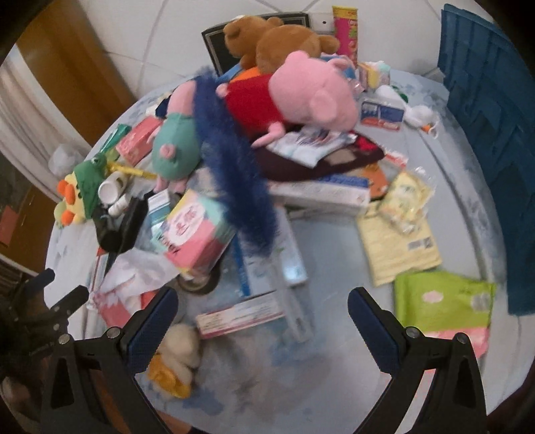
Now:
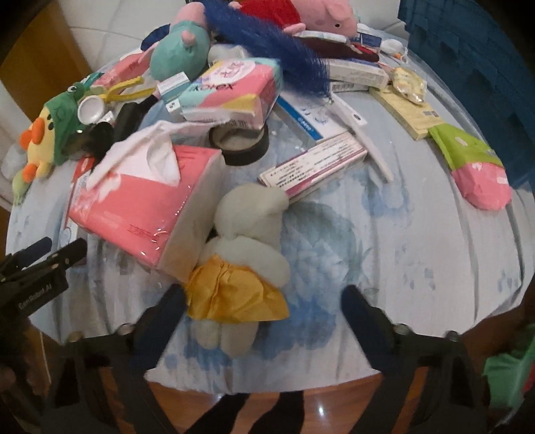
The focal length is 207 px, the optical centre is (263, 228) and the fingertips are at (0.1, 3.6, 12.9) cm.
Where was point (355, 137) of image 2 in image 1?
[279, 299]
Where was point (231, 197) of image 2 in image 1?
[171, 332]
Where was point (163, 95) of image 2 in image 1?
[151, 214]
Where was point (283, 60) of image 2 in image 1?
[232, 209]
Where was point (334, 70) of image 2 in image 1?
[298, 200]
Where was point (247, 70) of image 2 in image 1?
[194, 229]
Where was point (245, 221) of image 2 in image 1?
[174, 350]
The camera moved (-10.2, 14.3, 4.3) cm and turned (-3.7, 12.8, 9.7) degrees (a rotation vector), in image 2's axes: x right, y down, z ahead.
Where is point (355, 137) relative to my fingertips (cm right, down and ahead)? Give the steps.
In image 1: (279, 299)
Lens distortion: too large to triangulate
Depth: about 16.3 cm
Right of the camera: about 8.4 cm
Down from the camera: about -8.4 cm
From the fingertips = (right, down, depth) - fingertips = (8.4, -8.4, 16.3) - (0.1, 3.6, 12.9) = (8.3, -12.0, 3.4) cm
Would closing now pinch that exact spot? no
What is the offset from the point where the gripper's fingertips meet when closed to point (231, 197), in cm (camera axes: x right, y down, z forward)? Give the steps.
In image 1: (171, 332)
Lens distortion: too large to triangulate
Depth: about 11.8 cm
Right of the camera = (x - centre x) * depth / focal length = (231 - 263) * 11.8 / 207 = -1.8 cm
Down from the camera = (y - centre y) * depth / focal length = (197 - 228) * 11.8 / 207 = -1.8 cm
From the fingertips = (right, down, depth) - fingertips = (-1.8, -1.8, 11.8) - (0.1, 3.6, 12.9) = (-1.9, -5.4, -1.1) cm
Would closing now pinch that exact spot? no
